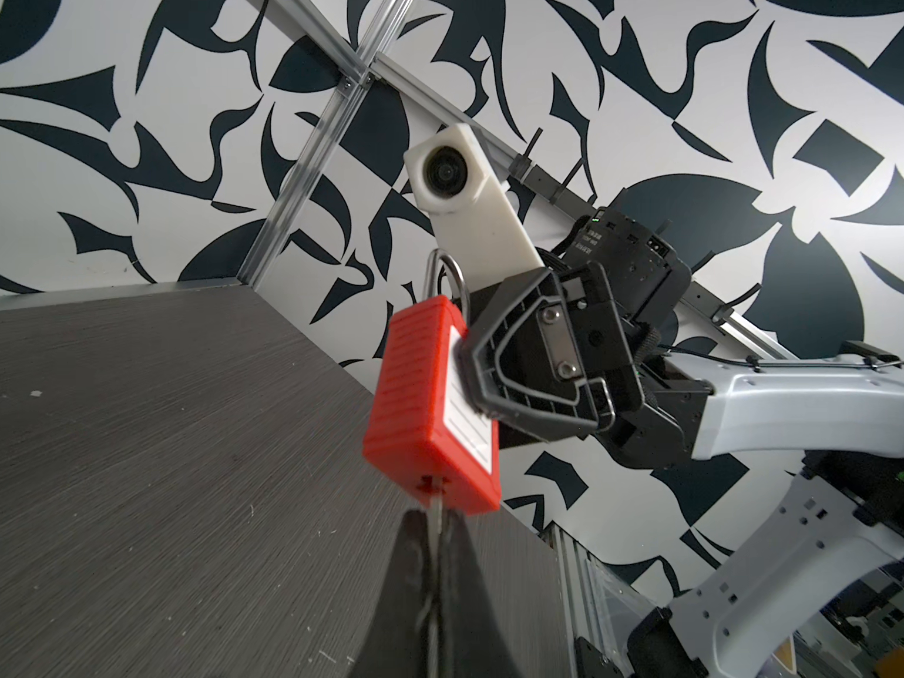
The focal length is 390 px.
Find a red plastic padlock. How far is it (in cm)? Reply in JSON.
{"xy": [432, 439], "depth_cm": 8.3}
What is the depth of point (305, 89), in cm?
64.3
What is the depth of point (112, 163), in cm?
45.3
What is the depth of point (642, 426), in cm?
24.1
